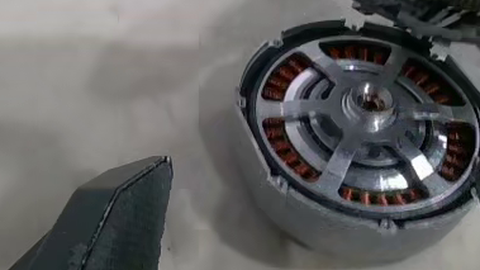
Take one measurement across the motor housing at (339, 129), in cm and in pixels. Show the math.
Actual size: about 8.5 cm
Opposite edges: (242, 77), (470, 199)
Size in the image = sqrt((470 - 242)^2 + (199 - 77)^2) = 259 px
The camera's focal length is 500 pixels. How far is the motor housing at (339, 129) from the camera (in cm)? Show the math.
Depth = focal length * actual size / size in the image = 500 * 8.5 / 259 = 16.4 cm
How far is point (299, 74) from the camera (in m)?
0.180
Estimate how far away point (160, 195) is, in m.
0.099
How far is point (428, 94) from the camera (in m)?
0.181
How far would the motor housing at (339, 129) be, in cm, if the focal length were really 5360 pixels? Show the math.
Depth = focal length * actual size / size in the image = 5360 * 8.5 / 259 = 175.9 cm
